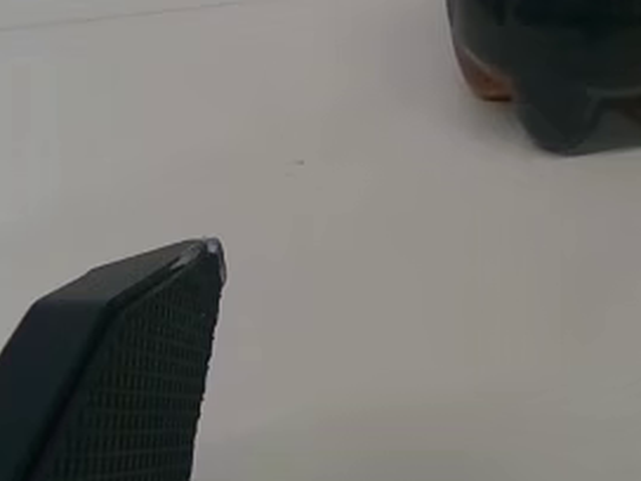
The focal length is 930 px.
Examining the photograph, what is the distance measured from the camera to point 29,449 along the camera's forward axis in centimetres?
6.5

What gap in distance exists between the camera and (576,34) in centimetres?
17.5

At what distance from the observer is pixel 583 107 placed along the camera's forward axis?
185 millimetres

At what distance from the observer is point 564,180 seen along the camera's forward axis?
19.4 centimetres

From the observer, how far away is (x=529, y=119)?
19.3cm

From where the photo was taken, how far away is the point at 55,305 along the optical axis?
80mm

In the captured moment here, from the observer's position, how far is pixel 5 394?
0.071 meters

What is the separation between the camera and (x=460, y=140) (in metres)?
0.207

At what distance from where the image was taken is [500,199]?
193 mm
